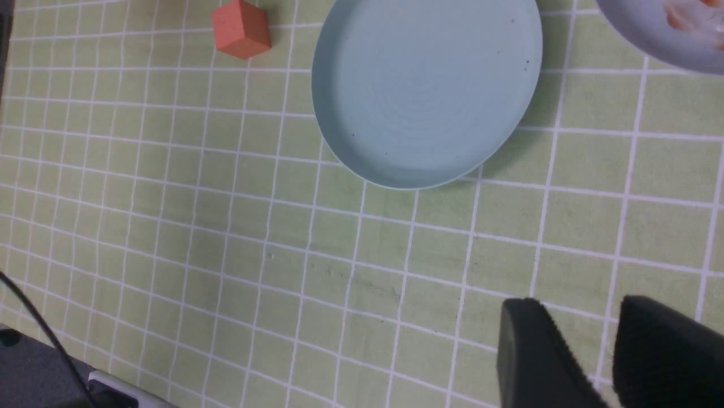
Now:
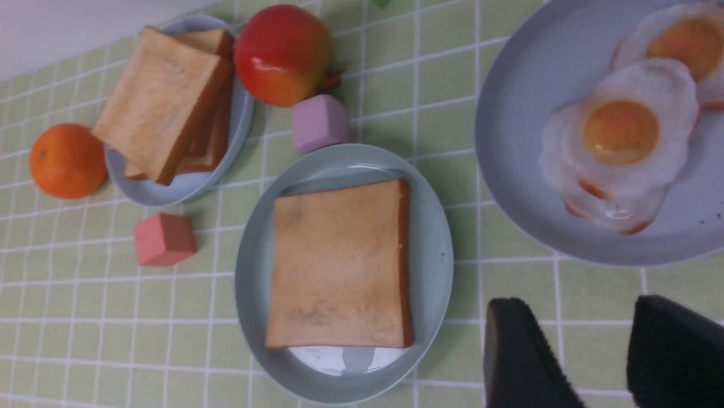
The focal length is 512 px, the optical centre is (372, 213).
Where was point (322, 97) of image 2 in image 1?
out of view
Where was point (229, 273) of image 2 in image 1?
[305, 70]
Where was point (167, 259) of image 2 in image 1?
[242, 50]
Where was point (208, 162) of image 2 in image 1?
out of view
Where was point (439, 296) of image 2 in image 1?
[518, 101]
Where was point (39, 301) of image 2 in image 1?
[112, 85]
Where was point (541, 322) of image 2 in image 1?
[616, 132]
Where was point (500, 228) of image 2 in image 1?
[594, 38]
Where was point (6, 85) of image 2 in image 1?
out of view
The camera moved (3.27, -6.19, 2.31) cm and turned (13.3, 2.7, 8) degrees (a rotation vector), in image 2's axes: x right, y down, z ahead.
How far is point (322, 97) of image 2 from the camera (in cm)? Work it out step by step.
Match in image 1: out of view, so can't triangulate
Depth: about 39.3 cm
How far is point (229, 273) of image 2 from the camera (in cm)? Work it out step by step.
Match in image 1: (305, 70)
Lens distortion: small
Corrected for the turn = (305, 70) rotated by (-13.3, -2.7, -8) degrees = (272, 203)
Shift in y = 203 - 273 = -70 px
Pixels from centre = 203 - 213 = -10 px
Depth = (focal length * move down - pixels from centre * move ahead) / shift = (512 * (-6.19) - (-10) * 2.31) / (-70) = (-3169.28 - (-23.1)) / (-70) = -3146.18 / (-70) = 44.9 cm
